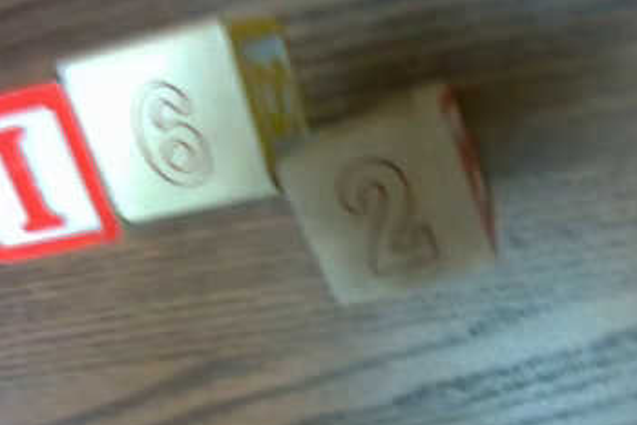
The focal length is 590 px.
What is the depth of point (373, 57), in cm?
12.0
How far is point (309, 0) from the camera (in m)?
0.117
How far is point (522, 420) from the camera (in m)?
0.150
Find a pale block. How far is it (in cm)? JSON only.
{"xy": [384, 186], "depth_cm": 9.9}
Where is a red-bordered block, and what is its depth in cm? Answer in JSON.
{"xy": [15, 154], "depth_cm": 10.4}
